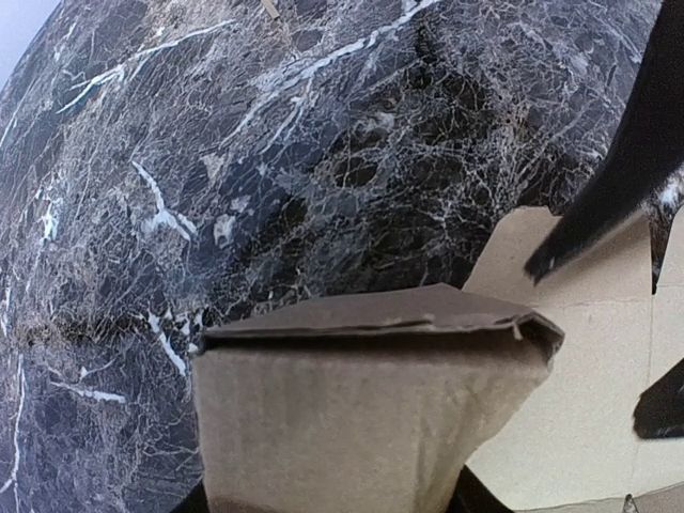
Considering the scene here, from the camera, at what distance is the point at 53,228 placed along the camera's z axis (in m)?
0.213

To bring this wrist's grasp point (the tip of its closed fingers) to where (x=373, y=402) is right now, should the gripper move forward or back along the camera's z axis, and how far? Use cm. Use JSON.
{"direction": "back", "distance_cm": 2.9}

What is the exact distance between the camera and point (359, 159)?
6.42 inches

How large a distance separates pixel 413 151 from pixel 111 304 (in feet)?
0.619

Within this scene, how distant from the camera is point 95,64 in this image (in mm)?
219

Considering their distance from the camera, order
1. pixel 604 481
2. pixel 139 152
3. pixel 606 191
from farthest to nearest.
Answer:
pixel 139 152, pixel 604 481, pixel 606 191

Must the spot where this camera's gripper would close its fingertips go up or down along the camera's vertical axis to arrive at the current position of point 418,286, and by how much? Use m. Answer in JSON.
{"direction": "up", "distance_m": 0.042}

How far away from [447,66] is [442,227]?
80mm

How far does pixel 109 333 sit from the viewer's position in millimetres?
192

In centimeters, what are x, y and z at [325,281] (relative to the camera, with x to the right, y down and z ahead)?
(-0.3, 1.0, 16.3)

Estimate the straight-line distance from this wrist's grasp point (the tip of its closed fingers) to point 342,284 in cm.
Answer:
8.0

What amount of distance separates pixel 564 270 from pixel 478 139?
7.0 centimetres

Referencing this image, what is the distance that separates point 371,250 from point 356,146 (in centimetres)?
4.9

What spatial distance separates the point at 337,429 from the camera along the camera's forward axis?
0.206 feet

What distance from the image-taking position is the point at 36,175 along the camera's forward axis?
8.85 inches

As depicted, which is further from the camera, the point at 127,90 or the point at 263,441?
the point at 127,90

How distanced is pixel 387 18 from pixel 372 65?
3.3 cm

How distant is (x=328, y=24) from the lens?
0.567 ft

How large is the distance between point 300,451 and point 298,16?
0.686 feet

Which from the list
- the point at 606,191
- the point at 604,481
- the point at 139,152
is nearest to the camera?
the point at 606,191

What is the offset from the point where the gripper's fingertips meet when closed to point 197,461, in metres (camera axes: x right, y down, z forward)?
(-0.077, 0.058, 0.079)

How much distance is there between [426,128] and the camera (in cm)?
15.7

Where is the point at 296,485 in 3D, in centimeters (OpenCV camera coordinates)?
(-0.7, 4.3, 6.0)

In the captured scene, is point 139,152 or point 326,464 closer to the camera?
point 326,464

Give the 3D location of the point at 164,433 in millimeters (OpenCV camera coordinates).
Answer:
(-96, 100, 178)

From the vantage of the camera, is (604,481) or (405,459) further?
(604,481)

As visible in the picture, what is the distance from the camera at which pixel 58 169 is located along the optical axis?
217 mm
